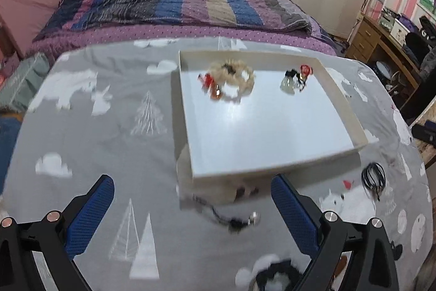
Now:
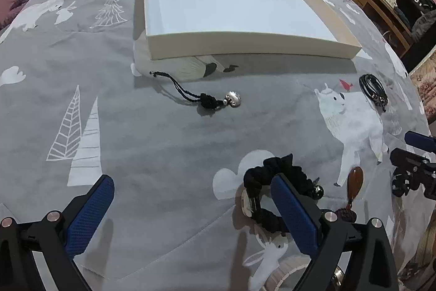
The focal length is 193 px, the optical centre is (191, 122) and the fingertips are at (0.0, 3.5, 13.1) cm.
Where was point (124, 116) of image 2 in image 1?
[172, 232]
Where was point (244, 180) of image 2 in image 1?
[256, 277]
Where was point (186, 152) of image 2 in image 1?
[218, 259]
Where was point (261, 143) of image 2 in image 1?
[272, 250]
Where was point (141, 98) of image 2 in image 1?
[186, 218]
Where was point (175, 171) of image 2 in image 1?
[211, 271]
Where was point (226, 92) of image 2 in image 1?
[250, 213]
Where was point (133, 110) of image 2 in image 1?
[180, 228]
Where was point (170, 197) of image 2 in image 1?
[206, 287]
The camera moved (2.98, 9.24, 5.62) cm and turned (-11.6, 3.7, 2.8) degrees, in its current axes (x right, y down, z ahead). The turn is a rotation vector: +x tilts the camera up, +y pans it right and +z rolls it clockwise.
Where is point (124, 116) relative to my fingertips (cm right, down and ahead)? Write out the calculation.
Same point in image 1: (172, 232)
Lens distortion: too large to triangulate
Estimated depth ≈ 16.2 cm
Right of the camera ≈ -5.9 cm
Down from the camera ≈ -0.5 cm
Offset = (right, down, depth) - fingertips = (-5.9, -0.5, 16.2) - (0.0, 3.5, 13.1) = (-5.9, -4.0, 3.1) cm
Between the fingers? no
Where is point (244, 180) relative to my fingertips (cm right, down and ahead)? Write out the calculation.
Same point in image 1: (256, 277)
Lens distortion: too large to triangulate
Estimated depth ≈ 13.4 cm
Right of the camera ≈ 3.9 cm
Down from the camera ≈ 4.3 cm
Offset = (right, down, depth) - fingertips = (3.9, 4.3, 13.4) - (0.0, 3.5, 13.1) = (3.9, 0.8, 0.3) cm
Between the fingers? maybe
